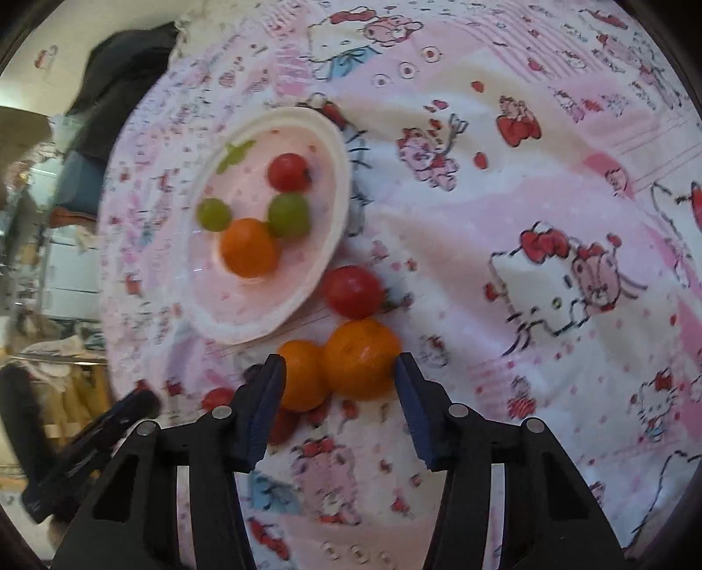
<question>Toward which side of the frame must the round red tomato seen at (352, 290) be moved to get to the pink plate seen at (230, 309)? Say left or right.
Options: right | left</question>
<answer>left</answer>
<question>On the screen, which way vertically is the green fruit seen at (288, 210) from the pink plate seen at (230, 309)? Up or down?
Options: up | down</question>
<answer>up</answer>
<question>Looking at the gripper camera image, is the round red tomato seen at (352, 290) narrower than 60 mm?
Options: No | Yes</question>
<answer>Yes</answer>
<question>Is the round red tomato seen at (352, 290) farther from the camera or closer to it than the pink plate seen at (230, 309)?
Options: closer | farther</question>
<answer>closer</answer>
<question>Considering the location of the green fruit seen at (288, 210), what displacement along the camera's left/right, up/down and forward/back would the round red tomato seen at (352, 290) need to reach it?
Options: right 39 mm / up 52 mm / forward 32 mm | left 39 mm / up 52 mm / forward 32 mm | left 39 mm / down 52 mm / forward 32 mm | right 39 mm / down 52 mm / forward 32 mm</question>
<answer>left 39 mm / up 52 mm / forward 32 mm</answer>
